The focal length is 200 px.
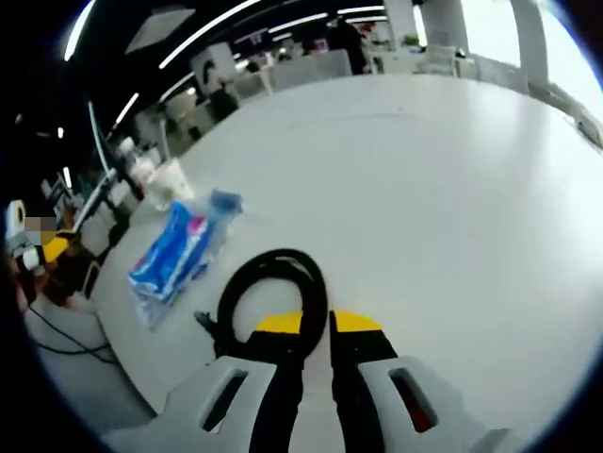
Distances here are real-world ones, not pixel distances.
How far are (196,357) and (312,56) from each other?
3.907 feet

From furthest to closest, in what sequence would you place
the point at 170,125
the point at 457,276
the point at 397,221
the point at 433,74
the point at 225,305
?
the point at 170,125 > the point at 433,74 > the point at 397,221 > the point at 225,305 > the point at 457,276

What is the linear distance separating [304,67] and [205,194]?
0.937 meters

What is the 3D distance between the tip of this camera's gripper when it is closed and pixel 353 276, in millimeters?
36

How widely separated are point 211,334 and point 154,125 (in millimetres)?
4997

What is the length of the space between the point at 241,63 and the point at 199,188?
3575mm

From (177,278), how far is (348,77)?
0.946m

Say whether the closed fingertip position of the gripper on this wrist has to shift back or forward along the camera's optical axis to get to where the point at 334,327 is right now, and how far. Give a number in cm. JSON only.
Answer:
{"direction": "back", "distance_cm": 4.3}

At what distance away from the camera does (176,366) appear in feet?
0.408

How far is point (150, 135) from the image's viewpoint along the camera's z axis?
303.2 cm

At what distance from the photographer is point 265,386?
1.73 inches

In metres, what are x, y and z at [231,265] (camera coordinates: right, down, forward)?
(-0.082, 0.046, 0.193)

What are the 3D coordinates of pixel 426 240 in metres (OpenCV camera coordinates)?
(0.100, 0.016, 0.152)

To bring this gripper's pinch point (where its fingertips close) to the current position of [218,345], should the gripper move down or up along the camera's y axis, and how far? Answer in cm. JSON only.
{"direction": "down", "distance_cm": 4.8}

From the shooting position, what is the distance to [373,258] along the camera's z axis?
157 mm

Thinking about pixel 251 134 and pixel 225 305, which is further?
pixel 251 134

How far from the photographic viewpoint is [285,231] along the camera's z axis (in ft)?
0.671

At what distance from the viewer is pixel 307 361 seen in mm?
116

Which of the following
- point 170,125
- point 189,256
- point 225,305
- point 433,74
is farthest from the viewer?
point 170,125

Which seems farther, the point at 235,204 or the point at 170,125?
the point at 170,125

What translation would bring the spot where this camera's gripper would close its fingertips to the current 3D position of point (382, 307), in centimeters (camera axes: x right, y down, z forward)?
(4.0, 0.6, 0.1)

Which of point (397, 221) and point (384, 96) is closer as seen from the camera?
point (397, 221)

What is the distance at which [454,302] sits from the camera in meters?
0.110

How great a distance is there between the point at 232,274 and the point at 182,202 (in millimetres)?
212

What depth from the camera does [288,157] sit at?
0.311 m

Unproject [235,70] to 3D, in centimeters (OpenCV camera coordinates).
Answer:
(-131.7, -264.4, 258.1)

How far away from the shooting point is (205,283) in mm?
186
